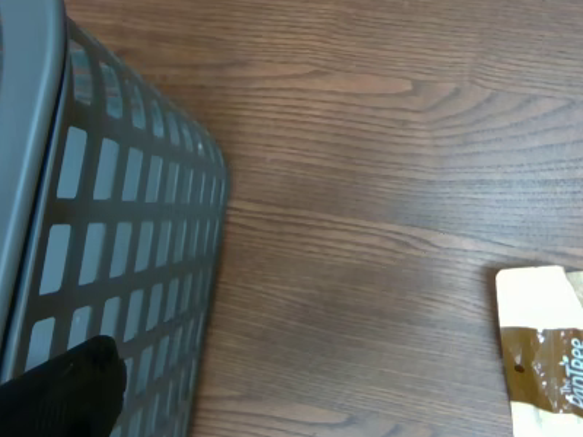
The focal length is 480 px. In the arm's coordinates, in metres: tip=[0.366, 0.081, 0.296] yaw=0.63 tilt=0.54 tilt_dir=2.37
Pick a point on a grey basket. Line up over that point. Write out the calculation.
Grey basket: pixel (59, 190)
Where the gripper would land: (390, 266)
Gap right in the picture ≈ -0.112 m
Gap up in the picture ≈ 0.040 m
Picture right, in the arm's axes = (cos(yaw), sin(yaw)) = (cos(0.63), sin(0.63)) = (0.808, 0.589)
Picture up, in the arm's axes = (-sin(yaw), cos(yaw)) = (-0.589, 0.808)
Move = gap right × picture right + gap up × picture up = -0.112 × (0.808, 0.589) + 0.040 × (-0.589, 0.808) = (-0.114, -0.034) m
Goal = tip + move = (0.366, 0.081) + (-0.114, -0.034) = (0.252, 0.047) m
Length of the move = √((-0.114)² + (-0.034)²) = 0.119 m
Lined up to begin with (within 0.02 m)? 0.119 ≥ 0.02, so no
